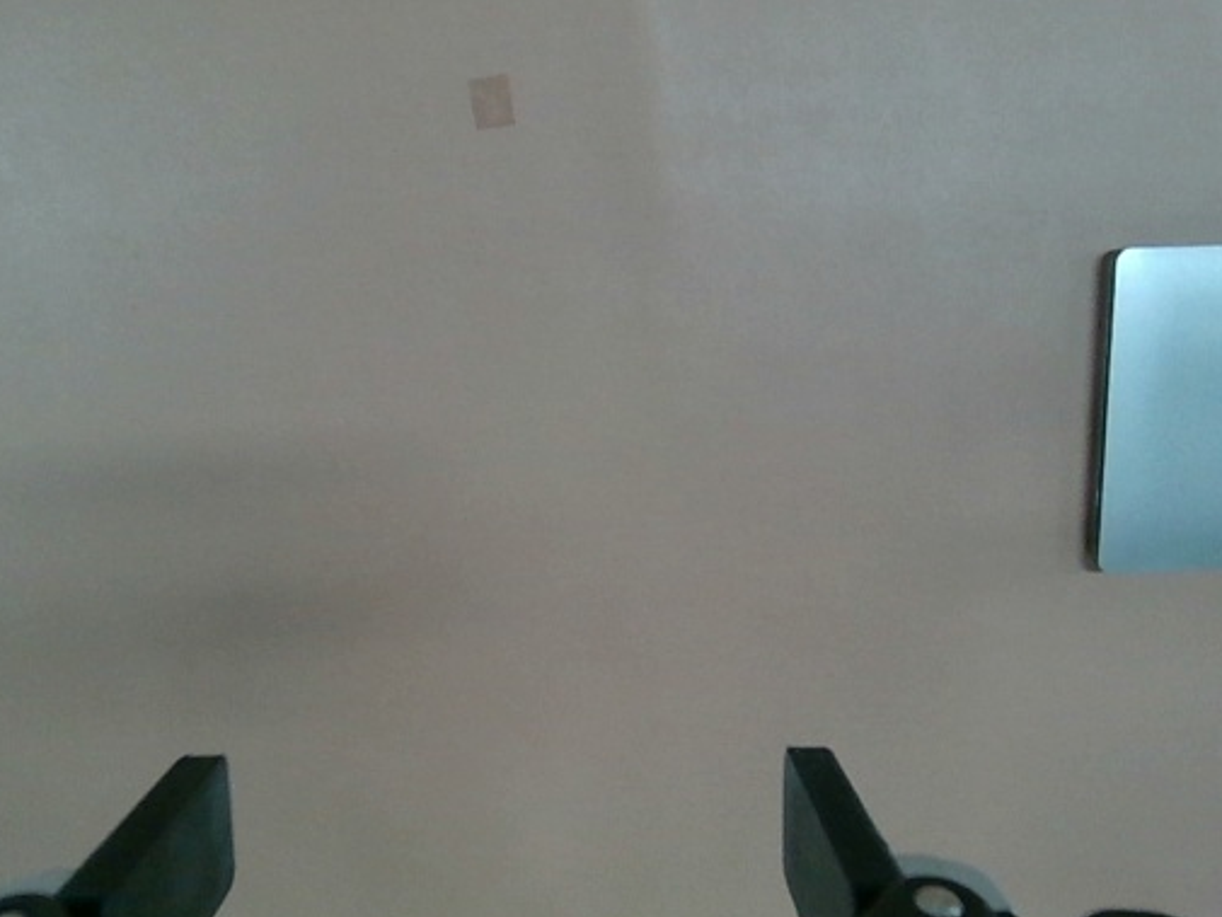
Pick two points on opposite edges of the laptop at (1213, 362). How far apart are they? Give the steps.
Physical span ≈ 20.8 cm
Opposite edges: (1213, 248), (1213, 567)
Span in pixels = 567 - 248 = 319 px
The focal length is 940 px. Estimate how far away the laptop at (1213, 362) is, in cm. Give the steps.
Distance = focal length · physical span / span in pixels = 940 · 20.8 / 319 = 61.3 cm
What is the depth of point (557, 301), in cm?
57.7
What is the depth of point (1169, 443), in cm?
59.8
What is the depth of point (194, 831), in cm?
13.6
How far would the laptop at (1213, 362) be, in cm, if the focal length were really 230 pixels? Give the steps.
Distance = focal length · physical span / span in pixels = 230 · 20.8 / 319 = 15.0 cm
